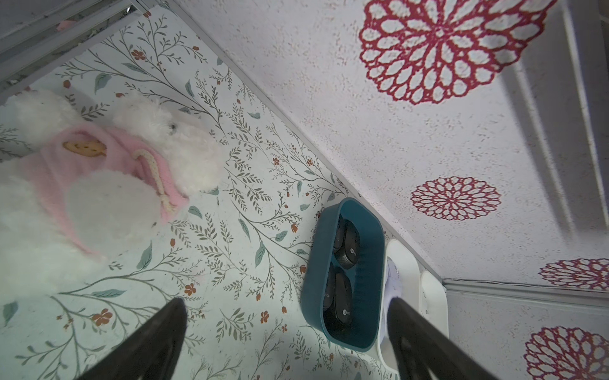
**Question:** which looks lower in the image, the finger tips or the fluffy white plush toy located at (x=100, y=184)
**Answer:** the finger tips

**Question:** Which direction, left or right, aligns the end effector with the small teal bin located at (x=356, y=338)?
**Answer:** right

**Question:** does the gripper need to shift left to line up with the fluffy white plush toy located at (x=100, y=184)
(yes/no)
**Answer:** yes

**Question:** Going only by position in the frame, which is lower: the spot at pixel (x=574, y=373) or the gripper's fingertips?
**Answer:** the spot at pixel (x=574, y=373)

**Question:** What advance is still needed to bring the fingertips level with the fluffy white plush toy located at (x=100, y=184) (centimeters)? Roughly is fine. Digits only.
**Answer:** 5

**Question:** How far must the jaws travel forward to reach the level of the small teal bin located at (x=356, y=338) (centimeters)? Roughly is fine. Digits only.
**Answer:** 17

